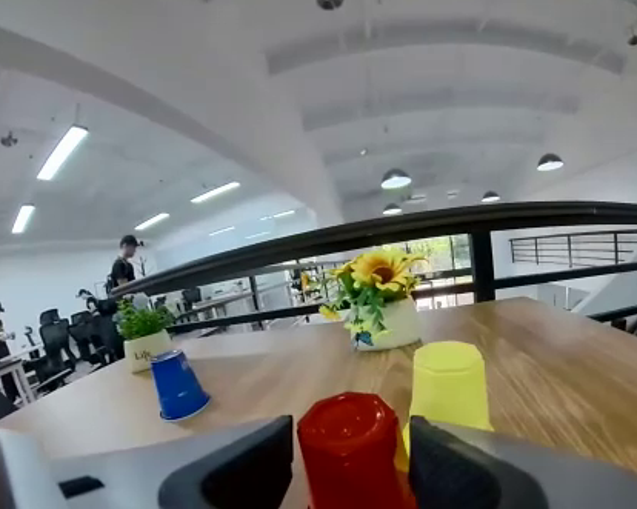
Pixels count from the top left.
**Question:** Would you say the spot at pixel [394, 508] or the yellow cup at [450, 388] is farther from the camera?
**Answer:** the yellow cup at [450, 388]

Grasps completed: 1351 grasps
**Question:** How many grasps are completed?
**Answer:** 1351 grasps have been completed.

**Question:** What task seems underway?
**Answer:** picking up or placing cups

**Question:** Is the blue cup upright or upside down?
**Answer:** upside down

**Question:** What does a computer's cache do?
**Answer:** stores data for quick reuse

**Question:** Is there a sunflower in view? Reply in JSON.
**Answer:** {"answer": "yes"}

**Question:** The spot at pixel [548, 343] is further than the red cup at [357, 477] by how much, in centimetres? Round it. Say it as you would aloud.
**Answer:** fifteen centimetres

